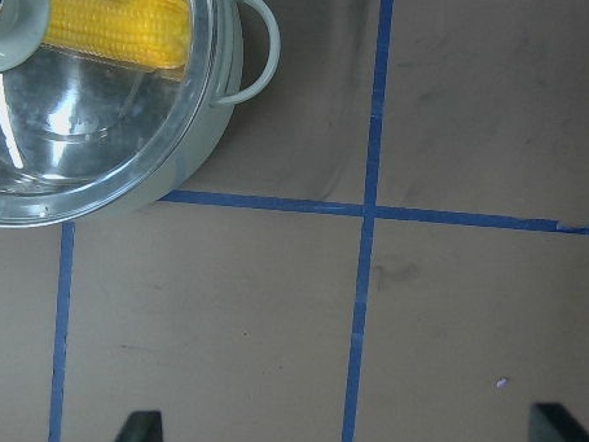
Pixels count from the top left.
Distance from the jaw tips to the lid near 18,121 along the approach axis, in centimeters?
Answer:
28.3 centimeters
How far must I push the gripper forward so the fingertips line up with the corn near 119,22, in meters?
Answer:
0.240 meters
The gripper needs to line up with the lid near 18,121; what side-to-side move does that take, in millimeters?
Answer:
214 millimeters left
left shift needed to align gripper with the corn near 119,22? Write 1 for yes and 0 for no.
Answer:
1
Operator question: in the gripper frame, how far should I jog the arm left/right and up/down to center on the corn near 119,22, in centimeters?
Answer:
12.7 centimeters left and 15.0 centimeters up
